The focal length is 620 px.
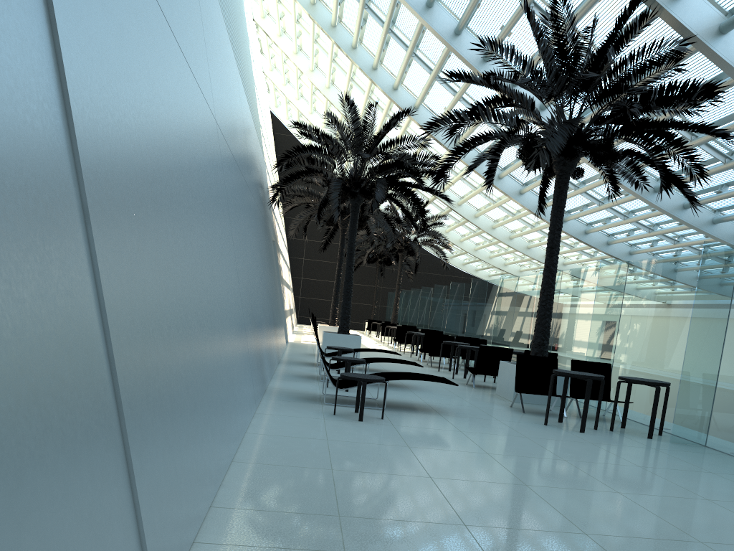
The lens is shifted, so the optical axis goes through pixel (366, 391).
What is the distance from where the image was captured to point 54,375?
1.84 meters

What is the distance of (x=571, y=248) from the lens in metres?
26.2

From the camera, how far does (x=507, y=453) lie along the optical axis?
6.48 meters

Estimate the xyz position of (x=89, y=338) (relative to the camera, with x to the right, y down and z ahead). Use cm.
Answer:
(-97, -19, 217)

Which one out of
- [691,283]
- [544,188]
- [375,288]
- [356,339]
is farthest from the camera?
[375,288]

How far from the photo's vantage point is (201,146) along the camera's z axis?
5.52 m

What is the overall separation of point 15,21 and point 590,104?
1018 cm

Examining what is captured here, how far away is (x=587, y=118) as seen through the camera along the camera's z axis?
1534 cm

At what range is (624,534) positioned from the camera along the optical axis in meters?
4.23

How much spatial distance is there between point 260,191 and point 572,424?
372 inches

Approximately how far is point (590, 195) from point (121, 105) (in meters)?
19.5

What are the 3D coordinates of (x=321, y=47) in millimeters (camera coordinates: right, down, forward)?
(-1764, -13328, 24222)

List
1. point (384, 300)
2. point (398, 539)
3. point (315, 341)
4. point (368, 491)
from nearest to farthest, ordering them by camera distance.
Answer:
point (398, 539), point (368, 491), point (315, 341), point (384, 300)

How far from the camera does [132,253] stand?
9.16 feet

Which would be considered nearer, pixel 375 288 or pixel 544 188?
pixel 544 188

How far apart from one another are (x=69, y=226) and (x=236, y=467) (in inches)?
116

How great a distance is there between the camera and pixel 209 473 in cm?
398

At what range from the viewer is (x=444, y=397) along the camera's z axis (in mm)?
10667

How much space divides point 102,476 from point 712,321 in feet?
26.8

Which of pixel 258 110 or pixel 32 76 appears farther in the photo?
pixel 258 110

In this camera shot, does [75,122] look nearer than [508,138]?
Yes

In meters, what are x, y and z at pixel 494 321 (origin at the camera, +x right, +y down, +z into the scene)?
(3.39, -1.87, 16.54)

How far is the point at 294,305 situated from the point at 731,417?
34.6m
